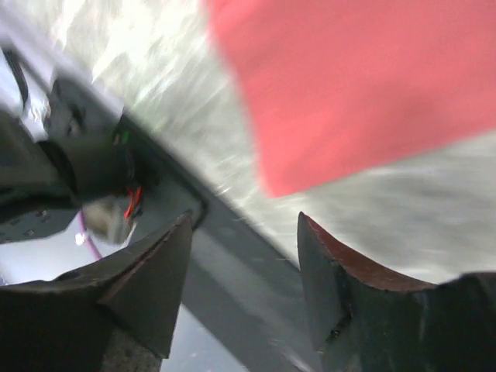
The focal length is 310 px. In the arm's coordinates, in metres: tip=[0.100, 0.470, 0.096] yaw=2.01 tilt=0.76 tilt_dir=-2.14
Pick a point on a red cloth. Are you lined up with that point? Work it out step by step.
Red cloth: at (353, 85)
Going straight down, the gripper lands at: (299, 184)
Error right in the image ≈ 0.034 m
Error up in the image ≈ 0.067 m
Image right, in the arm's axes = (cos(yaw), sin(yaw)) = (cos(2.01), sin(2.01)) = (-0.425, 0.905)
Image up, in the arm's axes = (-sin(yaw), cos(yaw)) = (-0.905, -0.425)
Move = error right × image right + error up × image up = 0.034 × (-0.425, 0.905) + 0.067 × (-0.905, -0.425) = (-0.075, 0.002) m
Target = tip + move = (0.100, 0.470) + (-0.075, 0.002) = (0.025, 0.472) m
Length of the move = √((-0.075)² + 0.002²) = 0.075 m
Lined up (within 0.02 m)? 0.075 ≥ 0.02, so no
